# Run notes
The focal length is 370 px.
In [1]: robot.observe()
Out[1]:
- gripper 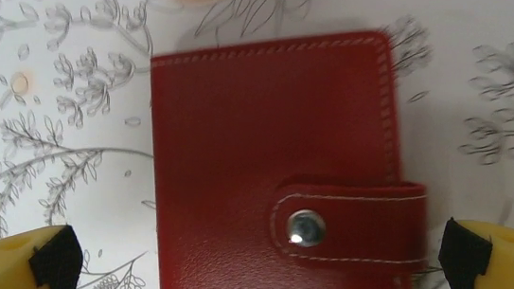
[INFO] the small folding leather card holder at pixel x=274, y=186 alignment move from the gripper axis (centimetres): 0.4 to the right, 0.3 up
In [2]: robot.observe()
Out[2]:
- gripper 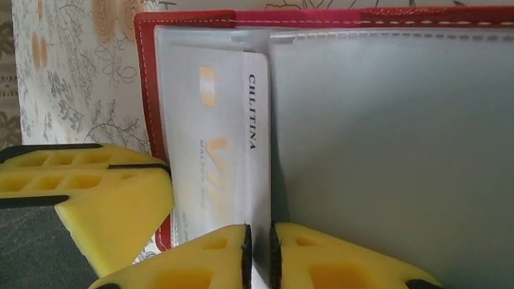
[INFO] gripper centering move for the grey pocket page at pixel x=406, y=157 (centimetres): 2.7 to the right, 3.3 up
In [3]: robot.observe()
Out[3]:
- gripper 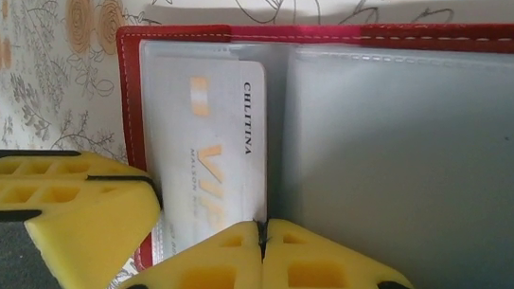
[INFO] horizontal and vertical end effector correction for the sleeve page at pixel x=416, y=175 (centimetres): 3.0 to the right, 2.7 up
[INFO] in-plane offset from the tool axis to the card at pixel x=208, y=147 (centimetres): 1.5 to the left, 1.3 up
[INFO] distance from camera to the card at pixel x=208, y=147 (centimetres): 10.8
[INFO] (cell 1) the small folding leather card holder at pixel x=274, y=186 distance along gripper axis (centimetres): 1.8
